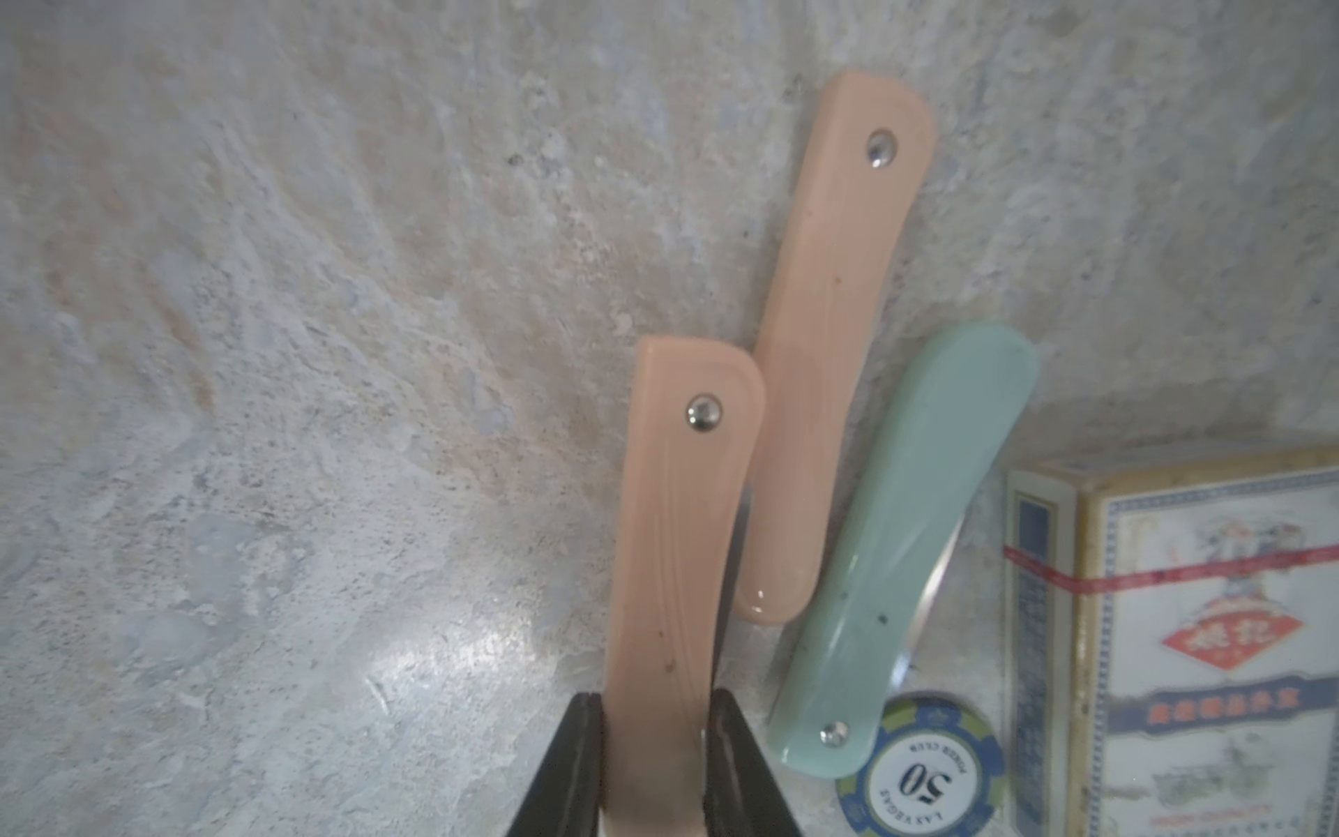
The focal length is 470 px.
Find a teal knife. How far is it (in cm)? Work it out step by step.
Location: (905, 543)
Edge pixels: (844, 523), (944, 567)
Span in pixels = √((944 - 844)² + (567 - 523)²) = 109 px
Real span ≈ 2.3 cm
Depth = focal length × real span / span in pixels = 470 × 2.3 / 109 = 9.9 cm
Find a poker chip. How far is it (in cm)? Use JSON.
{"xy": [921, 771], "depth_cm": 11.3}
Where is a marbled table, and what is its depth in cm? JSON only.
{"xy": [290, 363], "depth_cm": 10.0}
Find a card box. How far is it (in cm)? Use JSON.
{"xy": [1188, 637], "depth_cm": 9.1}
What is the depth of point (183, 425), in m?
0.103
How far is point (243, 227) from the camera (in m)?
0.096
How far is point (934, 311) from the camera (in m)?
0.101
